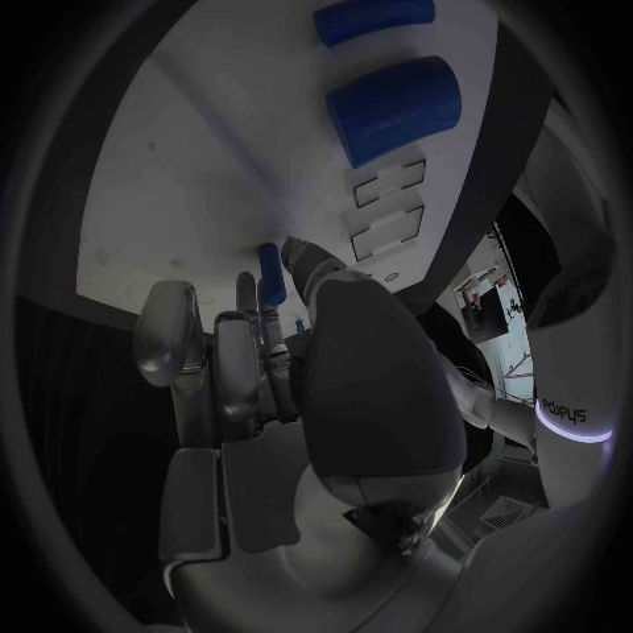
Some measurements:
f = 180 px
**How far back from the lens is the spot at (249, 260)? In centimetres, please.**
15.1 cm.

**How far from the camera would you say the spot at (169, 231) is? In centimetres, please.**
9.5 cm.

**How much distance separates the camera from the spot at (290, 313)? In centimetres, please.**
28.6 cm.

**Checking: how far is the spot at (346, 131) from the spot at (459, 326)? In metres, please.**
1.721 m.

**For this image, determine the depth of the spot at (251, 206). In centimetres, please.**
10.7 cm.

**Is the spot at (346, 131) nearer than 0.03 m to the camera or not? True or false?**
False.

